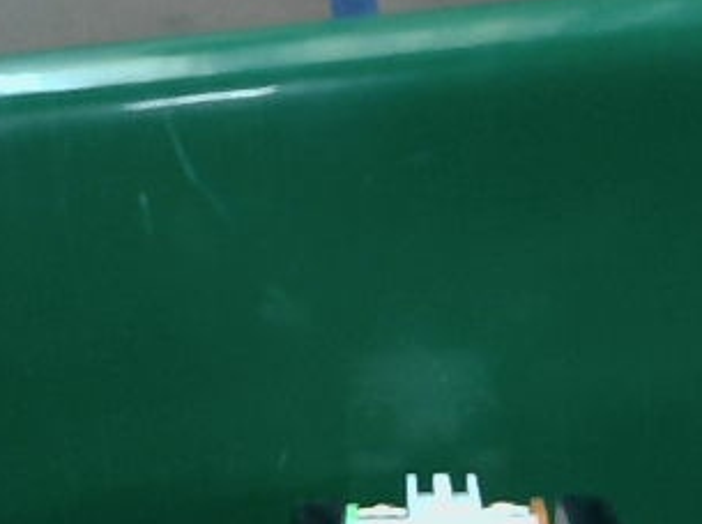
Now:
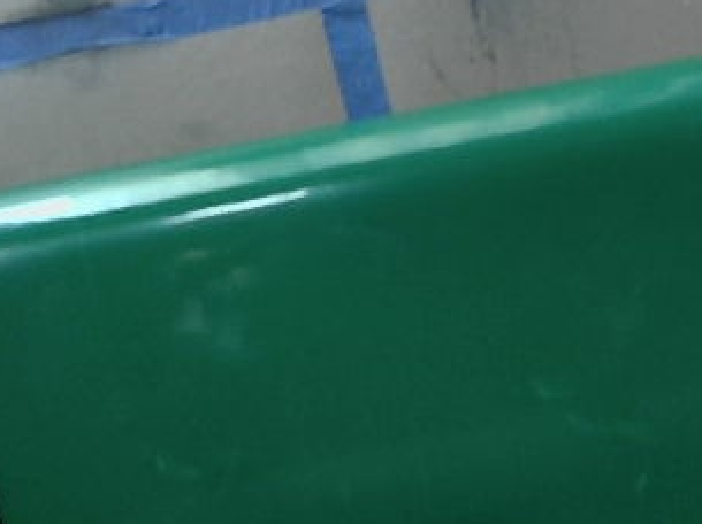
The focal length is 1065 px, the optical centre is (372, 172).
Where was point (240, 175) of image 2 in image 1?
[223, 63]
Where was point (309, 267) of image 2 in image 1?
[288, 165]
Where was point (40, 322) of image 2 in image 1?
[2, 200]
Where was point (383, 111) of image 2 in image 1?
[373, 16]
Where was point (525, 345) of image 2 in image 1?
[503, 262]
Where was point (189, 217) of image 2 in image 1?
[167, 103]
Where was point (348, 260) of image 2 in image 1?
[329, 161]
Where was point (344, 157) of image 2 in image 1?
[332, 53]
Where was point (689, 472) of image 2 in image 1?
[656, 402]
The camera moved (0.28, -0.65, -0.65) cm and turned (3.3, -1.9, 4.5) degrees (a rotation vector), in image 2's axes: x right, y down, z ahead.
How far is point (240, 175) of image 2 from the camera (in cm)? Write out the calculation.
Same point in image 1: (223, 63)
Lens distortion: small
Corrected for the turn = (223, 63) rotated by (-3.3, 1.9, -4.5) degrees = (254, 135)
Parallax in y = 135 - 175 = -40 px
Pixels from centre = 135 - 172 = -37 px
Depth = (focal length * move down - pixels from centre * move ahead) / parallax = (1065 * (-0.65) - (-37) * (-0.65)) / (-40) = (-692.25 - 24.05) / (-40) = -716.3 / (-40) = 17.9 cm
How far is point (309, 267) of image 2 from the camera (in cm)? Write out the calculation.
Same point in image 1: (288, 165)
Lens distortion: small
Corrected for the turn = (288, 165) rotated by (-3.3, 1.9, -4.5) degrees = (325, 232)
Parallax in y = 232 - 267 = -35 px
Pixels from centre = 232 - 172 = 60 px
Depth = (focal length * move down - pixels from centre * move ahead) / parallax = (1065 * (-0.65) - 60 * (-0.65)) / (-35) = (-692.25 - (-39)) / (-35) = -653.25 / (-35) = 18.7 cm
